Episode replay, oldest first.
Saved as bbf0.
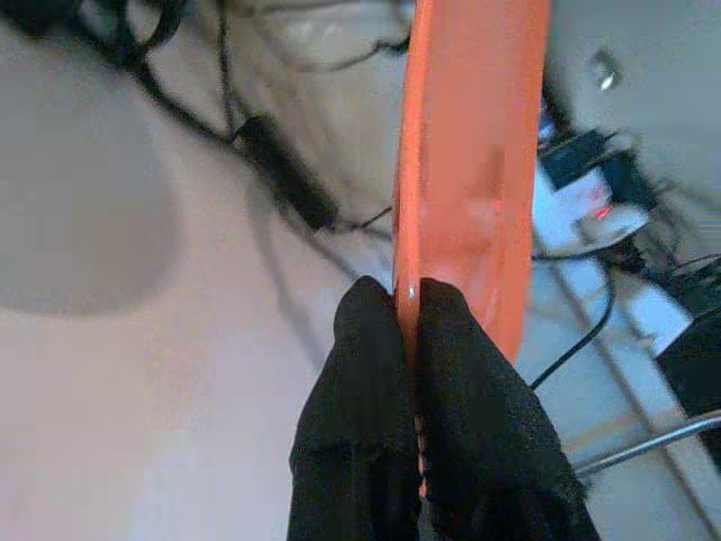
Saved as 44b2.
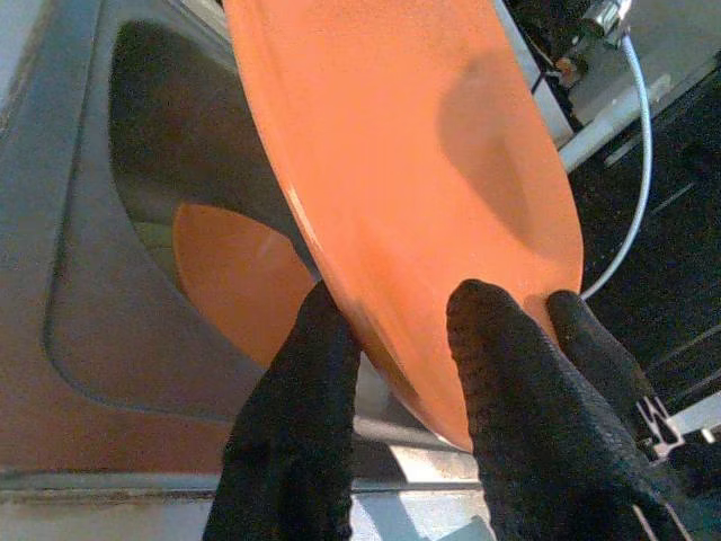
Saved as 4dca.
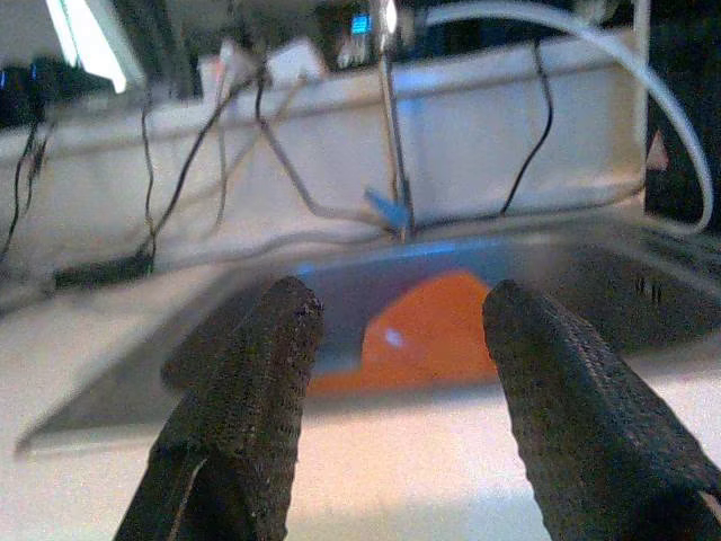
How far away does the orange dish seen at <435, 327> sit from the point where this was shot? around 0.559 meters
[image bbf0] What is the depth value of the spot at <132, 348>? around 0.193 meters
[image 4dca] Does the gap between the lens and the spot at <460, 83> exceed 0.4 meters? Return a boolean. true
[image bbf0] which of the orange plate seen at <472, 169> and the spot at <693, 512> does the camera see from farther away the spot at <693, 512>
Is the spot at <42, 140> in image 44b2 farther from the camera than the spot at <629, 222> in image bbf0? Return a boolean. false
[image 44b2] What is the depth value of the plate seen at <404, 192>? around 0.153 meters
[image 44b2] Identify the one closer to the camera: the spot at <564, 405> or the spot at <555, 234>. the spot at <564, 405>
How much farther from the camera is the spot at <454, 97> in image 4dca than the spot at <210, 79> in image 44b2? 0.234 meters
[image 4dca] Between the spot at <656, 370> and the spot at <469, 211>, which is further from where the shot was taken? the spot at <469, 211>
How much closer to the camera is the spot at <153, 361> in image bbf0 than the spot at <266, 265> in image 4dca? 0.434 meters
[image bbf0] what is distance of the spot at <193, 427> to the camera around 0.201 meters
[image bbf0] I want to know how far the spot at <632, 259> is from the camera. around 0.493 meters
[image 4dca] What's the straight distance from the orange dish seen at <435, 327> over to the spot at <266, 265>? around 0.248 meters
